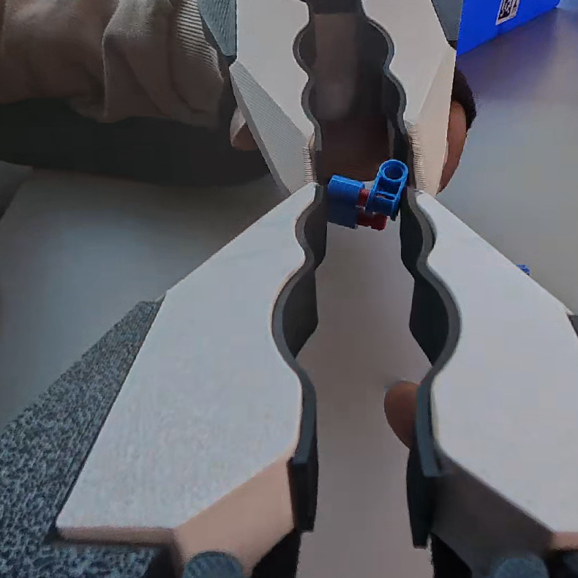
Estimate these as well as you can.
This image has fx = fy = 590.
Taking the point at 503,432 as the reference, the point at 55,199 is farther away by 10.5 inches.
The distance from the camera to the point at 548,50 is 19.4 inches.
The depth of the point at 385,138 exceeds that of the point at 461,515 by 6.5 inches.
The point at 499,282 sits 3.8 inches from the camera.
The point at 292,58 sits 7.2 inches from the camera.
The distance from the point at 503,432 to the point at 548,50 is 20.7 inches.
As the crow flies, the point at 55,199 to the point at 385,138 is 7.6 inches.
